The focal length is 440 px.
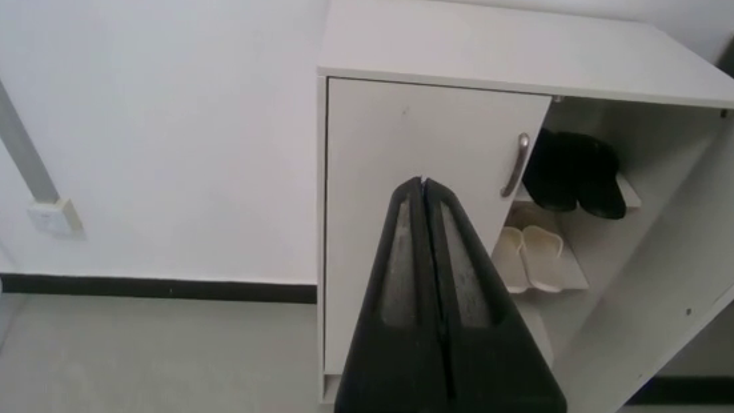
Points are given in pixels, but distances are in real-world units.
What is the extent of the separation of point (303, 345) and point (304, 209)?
0.357m

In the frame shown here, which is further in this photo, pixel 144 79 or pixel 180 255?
pixel 180 255

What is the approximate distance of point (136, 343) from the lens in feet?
3.450

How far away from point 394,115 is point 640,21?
0.519 metres

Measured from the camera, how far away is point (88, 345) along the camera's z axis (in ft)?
3.420

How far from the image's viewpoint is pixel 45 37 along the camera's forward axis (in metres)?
0.721

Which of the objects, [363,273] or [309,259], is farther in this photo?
[309,259]

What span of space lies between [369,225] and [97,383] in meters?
0.806

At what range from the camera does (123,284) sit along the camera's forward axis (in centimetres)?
109.5

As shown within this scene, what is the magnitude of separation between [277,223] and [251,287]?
0.233 m

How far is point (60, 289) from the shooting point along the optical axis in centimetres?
110.9

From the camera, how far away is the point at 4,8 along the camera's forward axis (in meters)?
0.695

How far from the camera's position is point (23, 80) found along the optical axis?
0.767 m

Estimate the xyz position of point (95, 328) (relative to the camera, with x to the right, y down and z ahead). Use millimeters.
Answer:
(-654, 294, 1070)

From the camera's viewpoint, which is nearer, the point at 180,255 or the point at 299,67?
the point at 299,67

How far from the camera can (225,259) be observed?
1057 mm

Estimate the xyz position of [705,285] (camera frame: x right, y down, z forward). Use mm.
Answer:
(460, 108, 568)
